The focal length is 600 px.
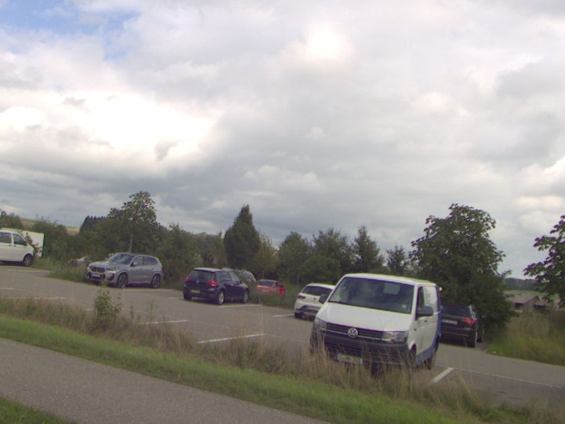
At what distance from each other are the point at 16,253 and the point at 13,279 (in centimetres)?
1000

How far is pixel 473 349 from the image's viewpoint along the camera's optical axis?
68.0 ft

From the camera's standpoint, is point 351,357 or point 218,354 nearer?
point 351,357

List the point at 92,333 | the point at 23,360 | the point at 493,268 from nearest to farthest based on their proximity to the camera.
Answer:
the point at 23,360
the point at 92,333
the point at 493,268

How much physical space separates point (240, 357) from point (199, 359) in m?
0.80

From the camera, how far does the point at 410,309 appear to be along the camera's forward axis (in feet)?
38.5

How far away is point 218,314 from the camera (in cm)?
2072

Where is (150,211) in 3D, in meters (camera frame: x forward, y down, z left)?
(32.66, -0.07, 7.34)

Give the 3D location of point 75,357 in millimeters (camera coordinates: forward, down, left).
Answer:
(9025, 2205, 3279)

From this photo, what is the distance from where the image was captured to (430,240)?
2764 cm

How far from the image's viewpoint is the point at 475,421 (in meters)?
9.10

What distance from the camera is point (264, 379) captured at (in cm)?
926

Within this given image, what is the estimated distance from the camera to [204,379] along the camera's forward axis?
8.75 m

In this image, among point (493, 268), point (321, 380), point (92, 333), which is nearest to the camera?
point (321, 380)

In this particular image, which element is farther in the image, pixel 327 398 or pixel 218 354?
pixel 218 354

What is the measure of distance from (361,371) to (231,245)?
34.9 metres

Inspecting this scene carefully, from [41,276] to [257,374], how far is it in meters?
21.5

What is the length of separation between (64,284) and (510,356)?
1752 cm

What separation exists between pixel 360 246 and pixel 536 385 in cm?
4134

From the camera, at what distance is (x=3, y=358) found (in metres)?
8.18

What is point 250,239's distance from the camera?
45.3 meters

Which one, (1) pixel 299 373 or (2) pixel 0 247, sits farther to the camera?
(2) pixel 0 247

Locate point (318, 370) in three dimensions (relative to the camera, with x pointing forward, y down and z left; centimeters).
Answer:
(1078, 275, -63)
